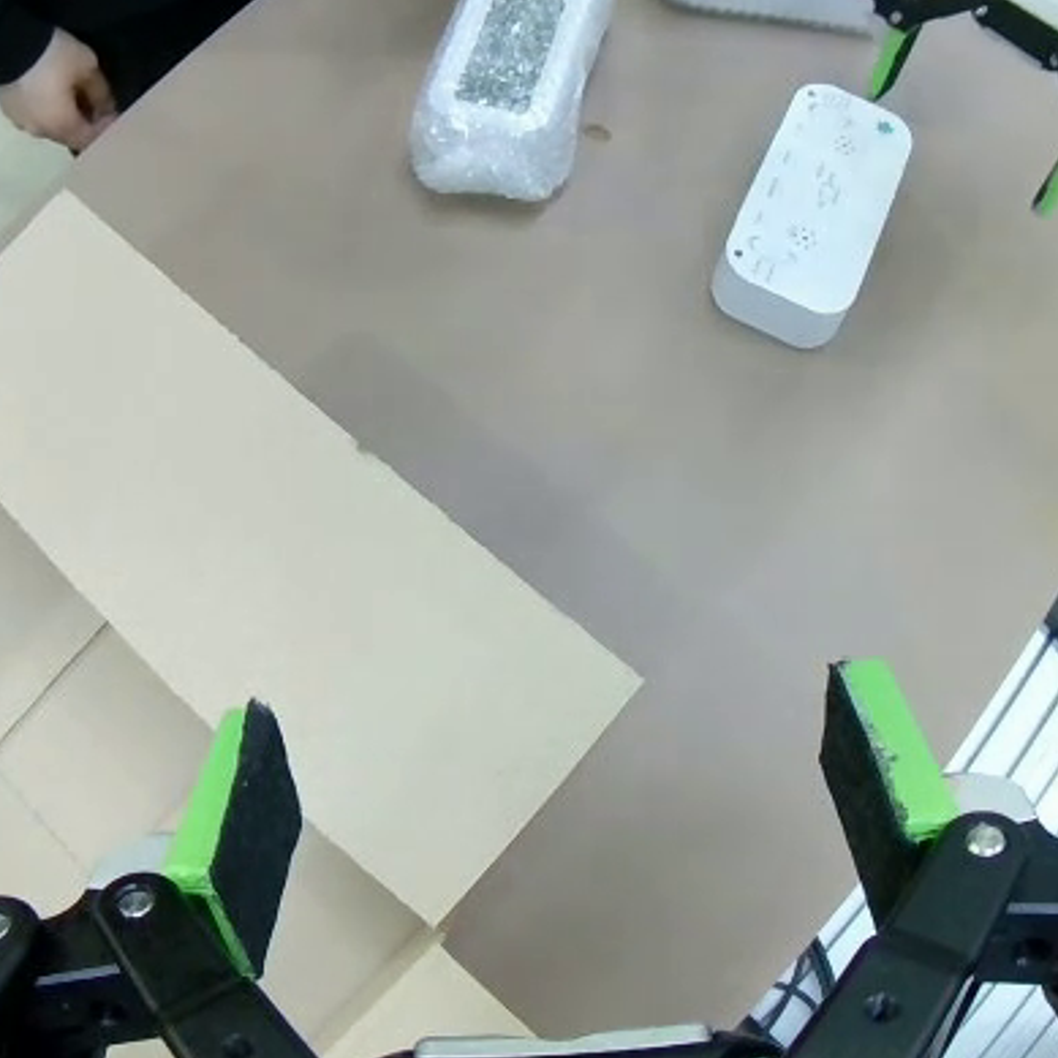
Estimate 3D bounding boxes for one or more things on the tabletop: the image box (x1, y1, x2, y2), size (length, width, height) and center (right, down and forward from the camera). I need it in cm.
1. white rectangular device: [713, 84, 911, 348]; [14.2, 7.1, 4.8]; [15.1, -16.0, 48.8] cm

